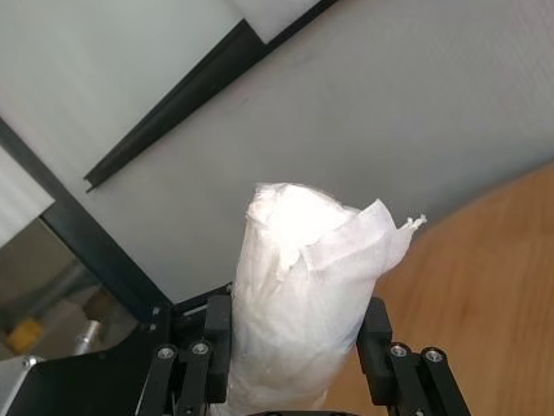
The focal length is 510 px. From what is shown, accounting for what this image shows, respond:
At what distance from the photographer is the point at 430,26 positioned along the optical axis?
492 millimetres

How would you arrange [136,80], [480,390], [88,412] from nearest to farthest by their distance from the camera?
1. [88,412]
2. [480,390]
3. [136,80]

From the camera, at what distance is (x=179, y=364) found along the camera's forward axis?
0.138 metres

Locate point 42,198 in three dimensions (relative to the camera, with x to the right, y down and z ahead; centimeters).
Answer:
(-107.3, -4.2, 229.4)

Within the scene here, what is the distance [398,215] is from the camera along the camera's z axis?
2.438 feet

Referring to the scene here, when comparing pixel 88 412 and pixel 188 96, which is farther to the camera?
pixel 188 96

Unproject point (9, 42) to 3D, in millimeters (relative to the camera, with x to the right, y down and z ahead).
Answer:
(-728, -451, 1339)

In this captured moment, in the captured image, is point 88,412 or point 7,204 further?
point 7,204

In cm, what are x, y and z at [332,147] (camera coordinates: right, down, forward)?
(7.8, -8.7, 72.8)

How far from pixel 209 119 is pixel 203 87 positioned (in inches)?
3.91

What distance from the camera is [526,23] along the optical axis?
43.4cm

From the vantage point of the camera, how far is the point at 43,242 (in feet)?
8.311

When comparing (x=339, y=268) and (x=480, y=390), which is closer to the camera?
(x=339, y=268)

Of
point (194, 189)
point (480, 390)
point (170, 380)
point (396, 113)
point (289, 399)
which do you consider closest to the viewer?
point (170, 380)

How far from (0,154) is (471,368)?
233.7 centimetres

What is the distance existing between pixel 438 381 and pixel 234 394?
68mm

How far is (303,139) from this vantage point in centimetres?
75.9

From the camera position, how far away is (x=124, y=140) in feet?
4.121

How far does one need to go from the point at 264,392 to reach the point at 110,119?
1.195 meters

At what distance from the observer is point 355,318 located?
0.494 feet

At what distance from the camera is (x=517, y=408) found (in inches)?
12.22

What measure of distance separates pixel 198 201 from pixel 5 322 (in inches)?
75.70

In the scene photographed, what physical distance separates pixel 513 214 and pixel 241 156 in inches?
21.35
